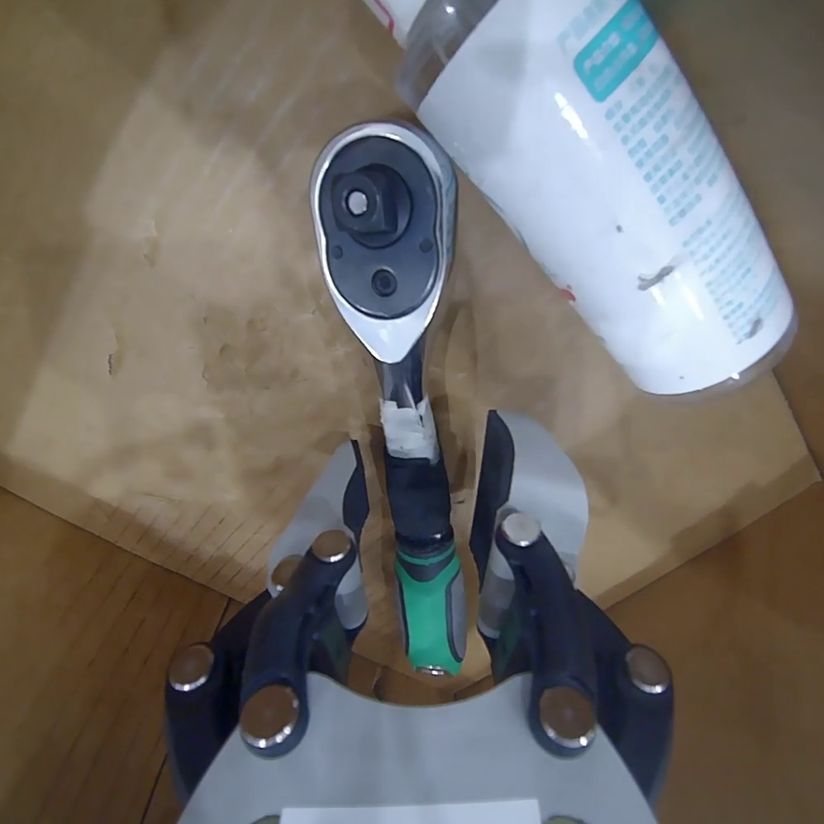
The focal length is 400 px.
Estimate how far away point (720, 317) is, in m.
0.079
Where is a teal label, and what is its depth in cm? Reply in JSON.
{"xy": [627, 39], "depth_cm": 5.6}
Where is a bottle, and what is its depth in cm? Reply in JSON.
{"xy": [558, 99], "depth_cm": 5.9}
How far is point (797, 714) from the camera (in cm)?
12.5
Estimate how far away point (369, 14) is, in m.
0.079
